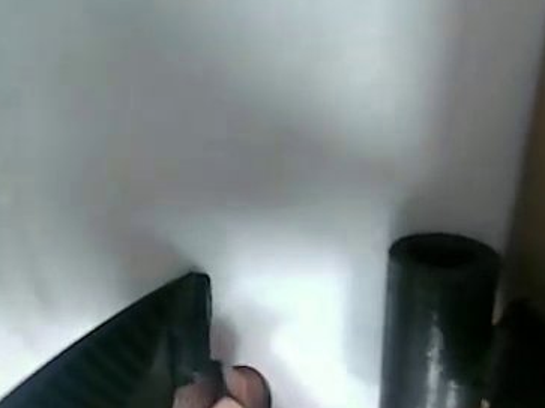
depth difference (pixel column 275, row 366 farther than pixel column 497, row 24) (inches): 0.9
the black sleeve at column 437, row 342 depth (from camera) (inches): 5.1
distance pixel column 359, row 105 to pixel column 267, row 56 (inches): 0.8
pixel column 313, row 260 z-depth (inches): 5.8
range the black sleeve at column 437, row 342 to pixel column 313, row 260 (inches): 1.2
depth of pixel column 42, row 128 (inches): 5.0
Euclidean distance pixel column 275, row 366 to pixel column 42, row 128 (inches): 2.9
camera range to pixel column 359, row 105 (inches): 5.3
